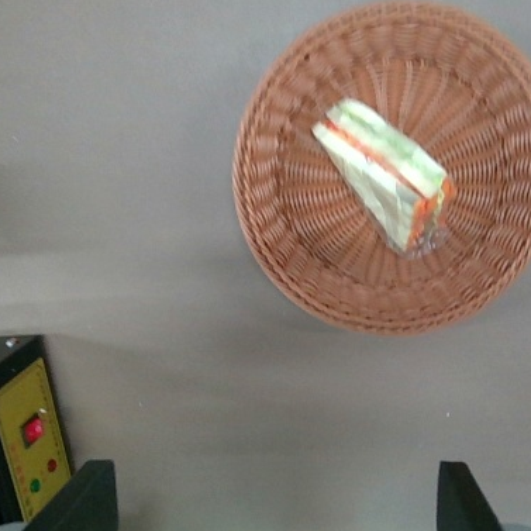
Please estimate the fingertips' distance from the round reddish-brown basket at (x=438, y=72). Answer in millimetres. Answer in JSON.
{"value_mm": 443}
